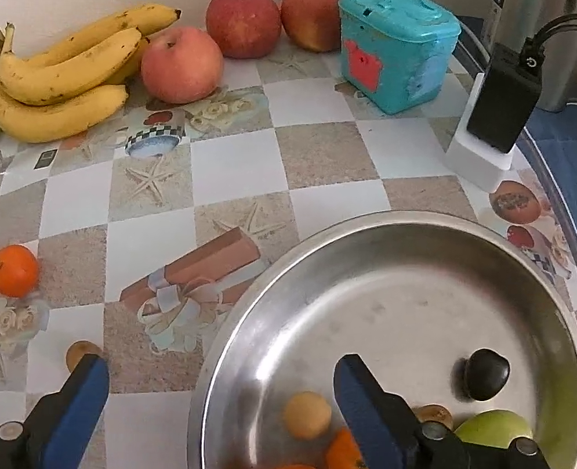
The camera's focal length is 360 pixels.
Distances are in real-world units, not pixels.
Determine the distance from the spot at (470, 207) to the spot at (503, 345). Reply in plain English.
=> 10.1 cm or so.
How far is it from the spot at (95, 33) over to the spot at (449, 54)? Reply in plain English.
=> Roughly 31.8 cm in a straight line.
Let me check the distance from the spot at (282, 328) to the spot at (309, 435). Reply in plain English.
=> Close to 6.1 cm.
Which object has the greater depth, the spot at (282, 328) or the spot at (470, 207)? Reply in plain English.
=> That's the spot at (470, 207).
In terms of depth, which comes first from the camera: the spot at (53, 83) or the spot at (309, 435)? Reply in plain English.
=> It looks like the spot at (309, 435) is nearer.
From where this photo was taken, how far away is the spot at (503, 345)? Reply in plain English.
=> Close to 19.1 cm.
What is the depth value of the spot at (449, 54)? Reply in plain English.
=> Close to 24.4 cm.
